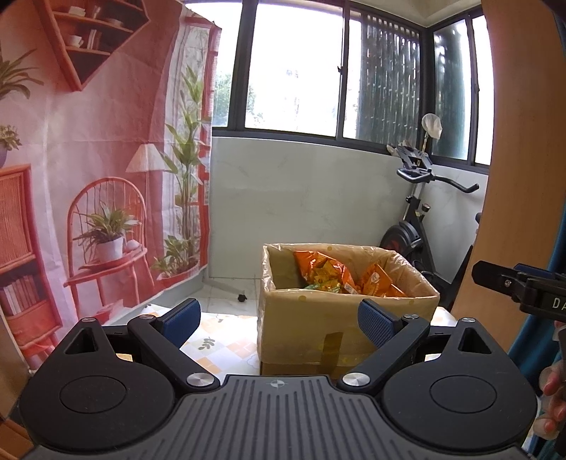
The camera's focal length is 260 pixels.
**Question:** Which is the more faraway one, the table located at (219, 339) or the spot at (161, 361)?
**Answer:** table located at (219, 339)

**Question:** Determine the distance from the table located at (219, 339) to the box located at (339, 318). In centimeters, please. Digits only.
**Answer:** 30.2

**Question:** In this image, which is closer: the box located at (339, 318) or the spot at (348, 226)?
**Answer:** box located at (339, 318)

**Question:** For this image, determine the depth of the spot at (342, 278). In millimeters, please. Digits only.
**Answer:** 436

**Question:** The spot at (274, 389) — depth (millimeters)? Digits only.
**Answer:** 57

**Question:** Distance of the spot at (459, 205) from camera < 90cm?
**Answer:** no

